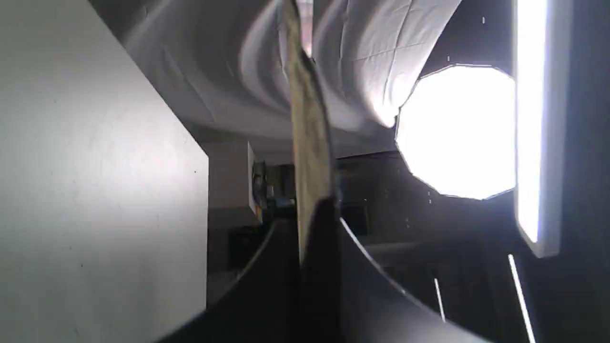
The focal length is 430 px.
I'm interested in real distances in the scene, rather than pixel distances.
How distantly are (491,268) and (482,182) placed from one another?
244.4 centimetres

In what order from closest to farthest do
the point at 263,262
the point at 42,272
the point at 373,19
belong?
the point at 263,262 → the point at 42,272 → the point at 373,19

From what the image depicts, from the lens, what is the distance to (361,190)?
6.755 metres

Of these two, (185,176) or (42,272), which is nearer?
(42,272)

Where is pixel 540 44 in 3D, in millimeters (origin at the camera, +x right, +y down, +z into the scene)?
(113, -48, 203)

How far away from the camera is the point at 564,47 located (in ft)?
0.634

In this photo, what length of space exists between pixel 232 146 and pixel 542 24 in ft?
8.035

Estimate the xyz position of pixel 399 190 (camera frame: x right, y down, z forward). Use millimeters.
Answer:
(1472, 651, 6359)

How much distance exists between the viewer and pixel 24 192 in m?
0.334

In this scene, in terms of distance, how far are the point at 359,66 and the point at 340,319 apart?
2200mm

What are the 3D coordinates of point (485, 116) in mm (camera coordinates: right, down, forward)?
(1172, -189, 2724)

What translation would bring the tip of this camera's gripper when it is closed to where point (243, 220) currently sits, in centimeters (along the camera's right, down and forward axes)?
(-35.3, 43.5, 255.3)

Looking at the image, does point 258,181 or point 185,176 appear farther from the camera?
point 258,181

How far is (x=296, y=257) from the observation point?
0.093 metres

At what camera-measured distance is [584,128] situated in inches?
135.04

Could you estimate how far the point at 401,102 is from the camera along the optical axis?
2.741m

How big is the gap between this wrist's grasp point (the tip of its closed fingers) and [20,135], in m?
0.307

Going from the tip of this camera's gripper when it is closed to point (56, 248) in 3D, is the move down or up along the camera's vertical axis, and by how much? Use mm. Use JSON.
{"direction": "down", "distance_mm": 58}

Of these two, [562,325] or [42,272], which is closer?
[42,272]

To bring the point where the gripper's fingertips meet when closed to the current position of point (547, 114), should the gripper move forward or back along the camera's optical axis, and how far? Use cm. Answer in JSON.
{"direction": "forward", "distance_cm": 8.9}

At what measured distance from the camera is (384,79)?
2.356m

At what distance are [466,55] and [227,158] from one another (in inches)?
107.36

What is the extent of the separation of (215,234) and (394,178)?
11.548ft

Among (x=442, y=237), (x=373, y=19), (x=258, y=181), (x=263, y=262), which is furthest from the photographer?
(x=442, y=237)

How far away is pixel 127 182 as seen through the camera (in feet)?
1.705

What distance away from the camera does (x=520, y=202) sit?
26.1 cm

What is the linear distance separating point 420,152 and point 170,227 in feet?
7.702
